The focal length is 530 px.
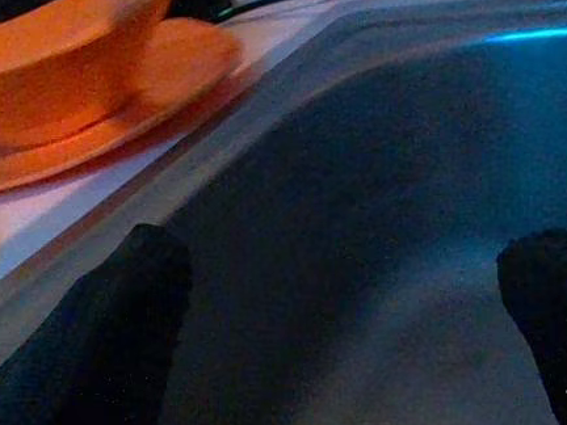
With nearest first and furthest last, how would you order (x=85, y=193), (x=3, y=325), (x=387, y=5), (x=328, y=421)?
1. (x=3, y=325)
2. (x=85, y=193)
3. (x=328, y=421)
4. (x=387, y=5)

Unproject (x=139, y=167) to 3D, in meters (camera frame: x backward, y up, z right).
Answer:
(-0.271, 0.023, -0.073)

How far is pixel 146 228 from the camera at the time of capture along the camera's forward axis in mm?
94

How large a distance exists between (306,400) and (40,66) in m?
0.231

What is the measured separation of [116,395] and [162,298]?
20mm

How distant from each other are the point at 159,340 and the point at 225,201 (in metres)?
0.173

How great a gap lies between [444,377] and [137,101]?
259mm

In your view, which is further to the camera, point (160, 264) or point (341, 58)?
point (341, 58)

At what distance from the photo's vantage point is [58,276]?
0.208 meters

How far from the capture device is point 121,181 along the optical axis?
0.864 feet

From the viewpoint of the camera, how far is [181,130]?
291 millimetres

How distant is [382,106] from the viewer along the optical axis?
0.308 metres

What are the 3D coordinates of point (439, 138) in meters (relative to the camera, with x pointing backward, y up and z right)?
(-0.318, 0.046, 0.096)

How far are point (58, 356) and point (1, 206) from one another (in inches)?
9.59

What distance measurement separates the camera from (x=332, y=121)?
299mm

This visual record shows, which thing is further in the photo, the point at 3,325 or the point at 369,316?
the point at 369,316

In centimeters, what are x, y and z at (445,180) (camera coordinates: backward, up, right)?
(-33.2, 2.1, 10.5)

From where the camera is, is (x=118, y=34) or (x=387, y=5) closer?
(x=118, y=34)

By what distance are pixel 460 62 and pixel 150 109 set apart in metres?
0.187

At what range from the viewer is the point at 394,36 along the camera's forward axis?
323mm

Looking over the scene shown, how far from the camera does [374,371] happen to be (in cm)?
33.2

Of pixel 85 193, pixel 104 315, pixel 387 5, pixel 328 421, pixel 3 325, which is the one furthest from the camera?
pixel 387 5

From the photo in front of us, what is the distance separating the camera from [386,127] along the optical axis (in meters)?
0.313
